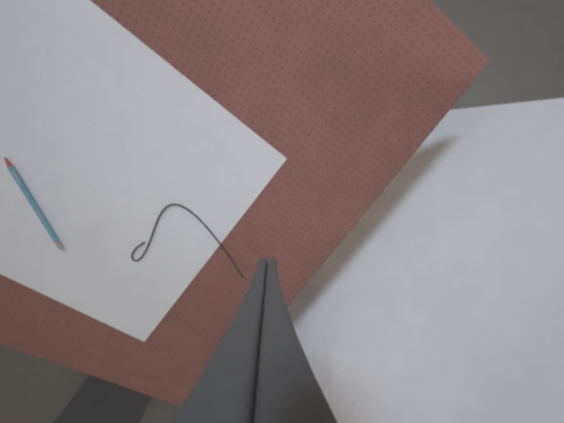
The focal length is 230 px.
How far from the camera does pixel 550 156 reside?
0.26 metres

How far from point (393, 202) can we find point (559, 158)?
0.23 m

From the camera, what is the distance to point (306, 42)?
0.27m

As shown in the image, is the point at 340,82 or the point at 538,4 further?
the point at 538,4

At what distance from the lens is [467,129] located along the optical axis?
0.39 metres

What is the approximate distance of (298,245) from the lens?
0.36m

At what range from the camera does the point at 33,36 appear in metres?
0.26

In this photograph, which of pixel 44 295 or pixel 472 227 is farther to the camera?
pixel 44 295

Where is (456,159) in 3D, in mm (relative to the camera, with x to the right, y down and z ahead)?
(291, -86, 375)

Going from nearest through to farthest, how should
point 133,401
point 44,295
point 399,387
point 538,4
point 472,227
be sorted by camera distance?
point 399,387 < point 472,227 < point 44,295 < point 538,4 < point 133,401

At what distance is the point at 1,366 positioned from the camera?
160.7 cm

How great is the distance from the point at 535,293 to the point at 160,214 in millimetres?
440

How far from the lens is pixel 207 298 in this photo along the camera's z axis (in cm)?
39.7

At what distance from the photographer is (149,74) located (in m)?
0.28

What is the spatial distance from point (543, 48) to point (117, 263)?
180.2cm

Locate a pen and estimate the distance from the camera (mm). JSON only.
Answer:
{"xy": [33, 203], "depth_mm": 322}

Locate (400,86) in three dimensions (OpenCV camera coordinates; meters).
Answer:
(0.152, -0.161, 0.289)

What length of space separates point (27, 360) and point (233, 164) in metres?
2.41
